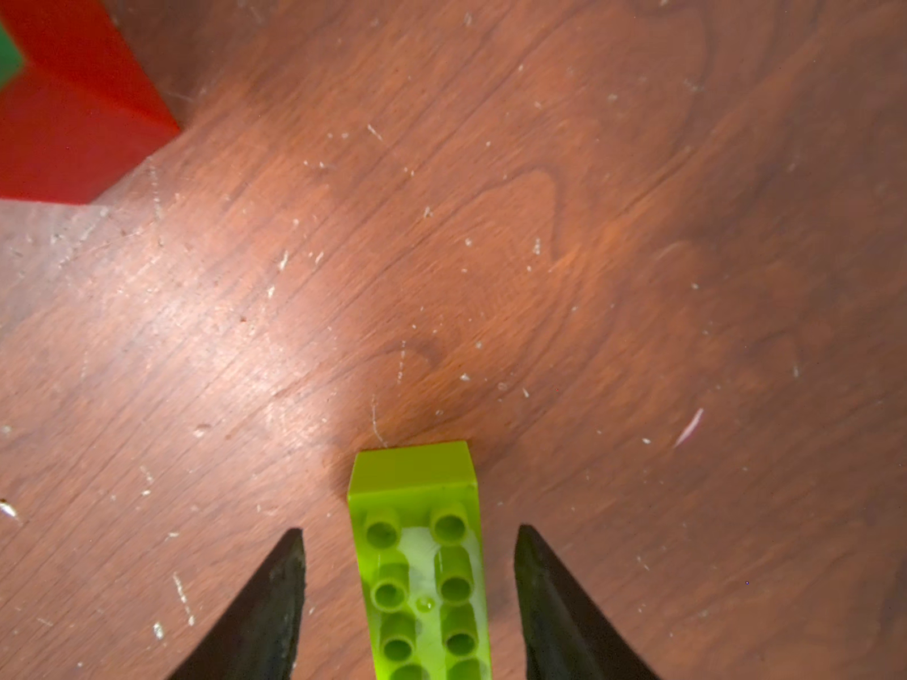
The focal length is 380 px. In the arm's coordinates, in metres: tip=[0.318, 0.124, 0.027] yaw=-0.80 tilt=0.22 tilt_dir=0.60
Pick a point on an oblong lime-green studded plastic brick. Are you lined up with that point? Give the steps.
Oblong lime-green studded plastic brick: at (419, 590)
Spot straight below the gripper: (415, 550)
Offset right in the picture ≈ 0.001 m
Offset up in the picture ≈ -0.005 m
Picture right, in the arm's axes = (cos(yaw), sin(yaw)) = (cos(-0.80), sin(-0.80)) = (0.697, -0.717)
Picture up, in the arm's axes = (-sin(yaw), cos(yaw)) = (0.717, 0.697)
Move = offset right × picture right + offset up × picture up = 0.001 × (0.697, -0.717) + (-0.005) × (0.717, 0.697) = (-0.003, -0.004) m
New position = tip + move = (0.318, 0.124) + (-0.003, -0.004) = (0.315, 0.120) m
Distance to move = √((-0.003)² + (-0.004)²) = 0.005 m
Lined up (within 0.02 m)? 0.005 < 0.02, so yes
